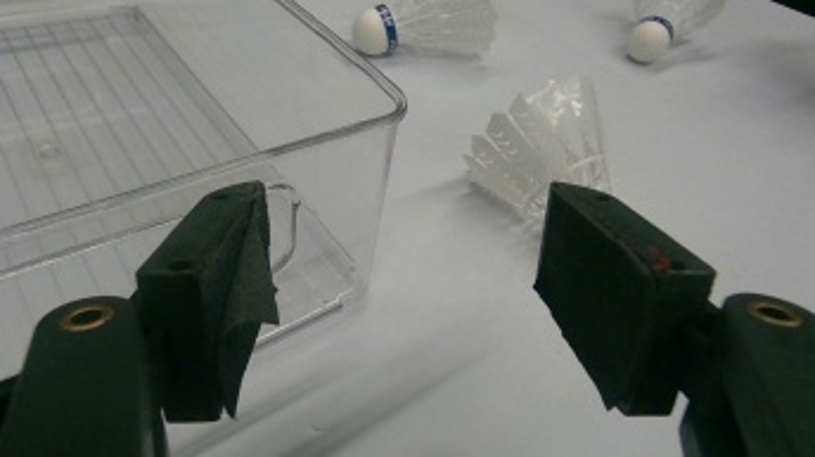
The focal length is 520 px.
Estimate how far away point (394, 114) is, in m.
0.131
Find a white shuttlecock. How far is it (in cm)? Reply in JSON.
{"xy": [439, 20], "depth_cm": 29.8}
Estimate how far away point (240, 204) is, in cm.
9.5
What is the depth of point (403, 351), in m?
0.177
